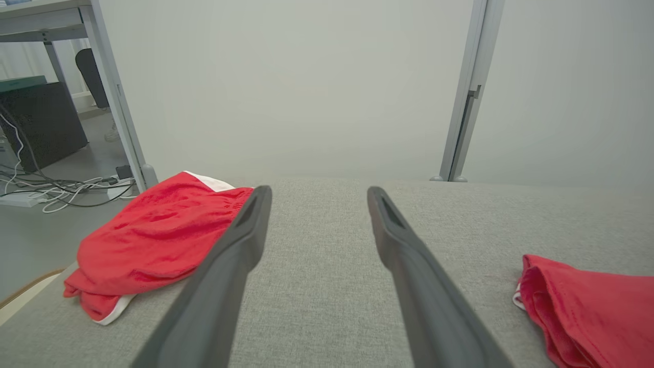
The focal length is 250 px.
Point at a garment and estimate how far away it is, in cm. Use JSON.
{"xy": [150, 246], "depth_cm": 26.0}
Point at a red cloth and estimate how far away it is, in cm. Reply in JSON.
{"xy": [589, 307], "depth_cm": 17.3}
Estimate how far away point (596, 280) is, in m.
0.19
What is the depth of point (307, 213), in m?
0.35
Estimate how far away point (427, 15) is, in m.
0.57
